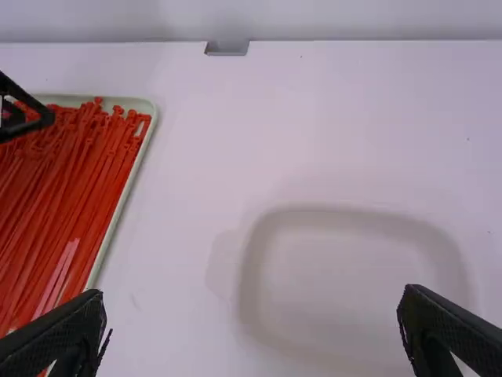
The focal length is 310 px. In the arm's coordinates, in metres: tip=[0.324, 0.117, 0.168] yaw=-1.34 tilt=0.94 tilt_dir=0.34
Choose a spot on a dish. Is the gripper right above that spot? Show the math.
Dish: at (345, 275)
Going straight down, the gripper lands at: (288, 334)
Error right in the picture: about 0.056 m
Error up in the picture: about 0.050 m
Picture right, in the arm's axes = (cos(yaw), sin(yaw)) = (cos(-1.34), sin(-1.34)) = (0.229, -0.973)
Picture up, in the arm's axes = (-sin(yaw), cos(yaw)) = (0.973, 0.229)
Move = error right * picture right + error up * picture up = 0.056 * (0.229, -0.973) + 0.050 * (0.973, 0.229) = (0.061, -0.043) m
Goal = tip + move = (0.324, 0.117) + (0.061, -0.043) = (0.385, 0.074) m
Length of the move = sqrt(0.061^2 + (-0.043)^2) = 0.075 m
Lined up (within 0.02 m)? 0.075 >= 0.02, so no
